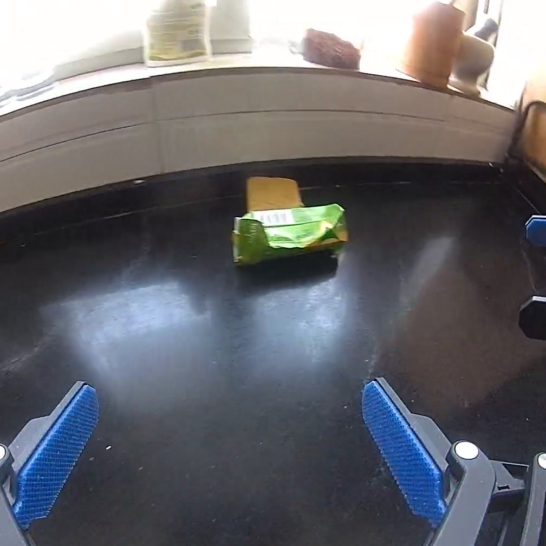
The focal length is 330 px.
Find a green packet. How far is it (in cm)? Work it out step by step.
Pixel: (262, 235)
Endpoints: (232, 241), (345, 223)
Apparent span = √((345 - 232)² + (241 - 223)²) = 114 px
Actual span ≈ 12.1 cm
Depth = focal length × actual span / apparent span = 330 × 12.1 / 114 = 35.0 cm
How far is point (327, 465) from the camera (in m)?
0.225
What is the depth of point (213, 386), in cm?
27.1
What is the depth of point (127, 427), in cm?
24.7
